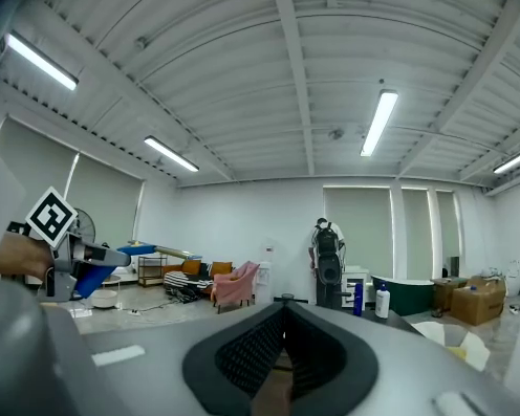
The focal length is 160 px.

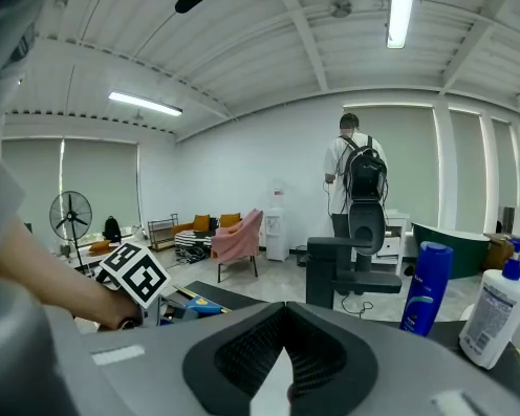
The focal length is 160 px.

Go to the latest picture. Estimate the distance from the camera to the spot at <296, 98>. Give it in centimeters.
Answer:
Somewhere near 227 centimeters.
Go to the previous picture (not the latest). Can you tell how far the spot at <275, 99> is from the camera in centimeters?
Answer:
Maybe 175 centimeters.
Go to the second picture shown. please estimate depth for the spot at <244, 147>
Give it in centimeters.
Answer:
Roughly 300 centimeters.
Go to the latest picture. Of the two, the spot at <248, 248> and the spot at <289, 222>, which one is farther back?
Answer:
The spot at <289, 222> is the more distant one.
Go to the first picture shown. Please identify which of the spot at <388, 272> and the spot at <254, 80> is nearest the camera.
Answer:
The spot at <254, 80> is nearer the lens.
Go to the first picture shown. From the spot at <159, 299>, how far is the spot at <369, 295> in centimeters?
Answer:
Around 389 centimeters, point to point.
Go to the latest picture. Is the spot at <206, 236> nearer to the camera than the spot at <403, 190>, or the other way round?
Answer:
Going with the spot at <403, 190>.
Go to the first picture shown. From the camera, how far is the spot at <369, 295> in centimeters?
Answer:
About 223 centimeters from the camera.
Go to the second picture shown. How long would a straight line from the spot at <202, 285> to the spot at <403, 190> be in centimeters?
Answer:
The distance is about 270 centimeters.
